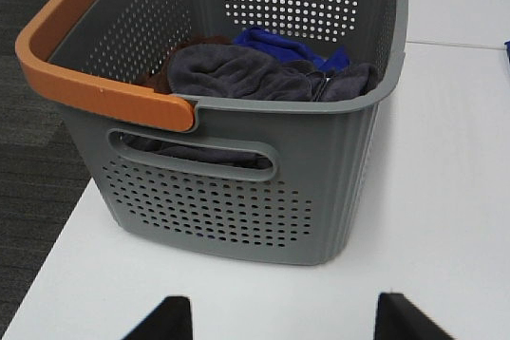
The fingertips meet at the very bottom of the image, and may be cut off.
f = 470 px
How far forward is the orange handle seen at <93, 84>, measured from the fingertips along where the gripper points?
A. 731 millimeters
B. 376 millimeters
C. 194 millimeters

C.

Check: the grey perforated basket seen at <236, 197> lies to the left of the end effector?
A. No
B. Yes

B.

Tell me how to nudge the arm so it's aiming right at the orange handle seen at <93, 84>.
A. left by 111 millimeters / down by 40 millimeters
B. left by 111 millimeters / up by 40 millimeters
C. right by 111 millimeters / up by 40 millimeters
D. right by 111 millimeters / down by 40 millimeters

B.

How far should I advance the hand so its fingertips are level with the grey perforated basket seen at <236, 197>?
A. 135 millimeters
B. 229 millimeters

B.

